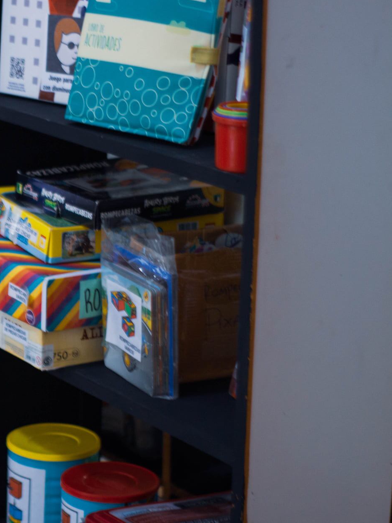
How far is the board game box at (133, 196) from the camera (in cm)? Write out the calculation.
Endpoints: (44, 208), (221, 188)
Physical size ~ 23.5 cm
Apparent size = sqrt((221 - 44)**2 + (208 - 188)**2) = 178 px
Focal length ~ 2210 px
Distance from the camera = focal length * physical size / apparent size = 2210 * 23.5 / 178 = 291.8 cm
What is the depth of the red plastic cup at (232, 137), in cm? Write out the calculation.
Endpoints: (230, 101), (228, 172)
Physical size ~ 8.3 cm
Apparent size = sqrt((230 - 228)**2 + (172 - 101)**2) = 71 px
Distance from the camera = focal length * physical size / apparent size = 2210 * 8.3 / 71 = 258.4 cm
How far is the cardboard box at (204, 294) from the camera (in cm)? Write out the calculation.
Endpoints: (204, 228), (215, 379)
Physical size ~ 19.2 cm
Apparent size = sqrt((215 - 204)**2 + (379 - 228)**2) = 151 px
Distance from the camera = focal length * physical size / apparent size = 2210 * 19.2 / 151 = 281.0 cm
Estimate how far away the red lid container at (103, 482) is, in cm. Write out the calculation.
Endpoints: (60, 482), (159, 482)
Physical size ~ 13.1 cm
Apparent size = 159 - 60 = 99 px
Distance from the camera = focal length * physical size / apparent size = 2210 * 13.1 / 99 = 292.4 cm
